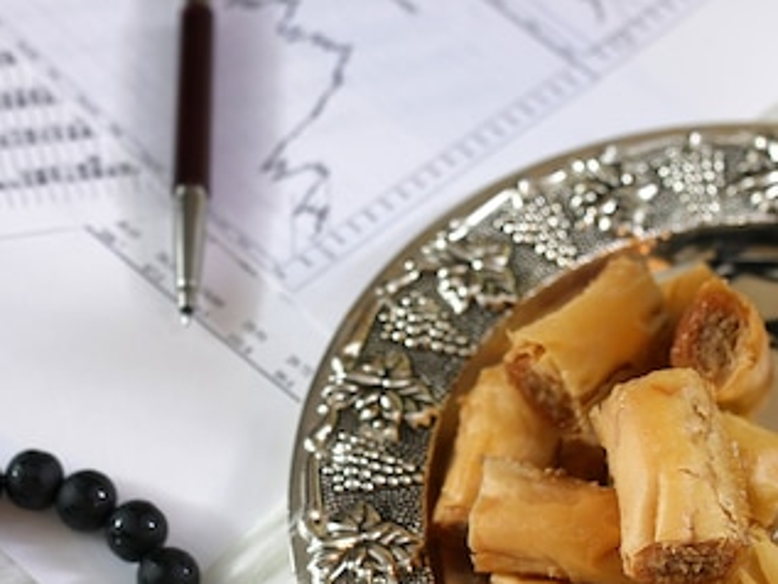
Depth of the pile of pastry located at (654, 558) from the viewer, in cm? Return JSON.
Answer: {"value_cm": 59.8}
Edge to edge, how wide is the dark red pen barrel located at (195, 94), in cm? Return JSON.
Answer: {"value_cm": 1.0}
